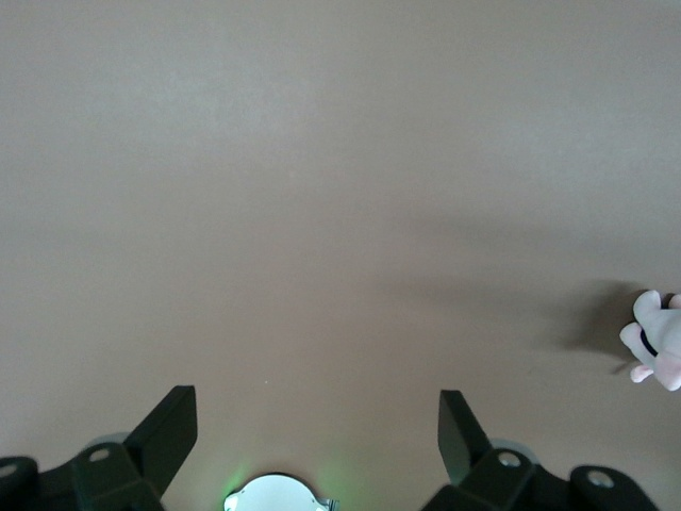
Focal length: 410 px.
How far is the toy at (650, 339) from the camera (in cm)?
62.2
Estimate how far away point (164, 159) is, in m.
0.58
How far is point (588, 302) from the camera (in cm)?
62.8
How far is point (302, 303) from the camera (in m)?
0.63
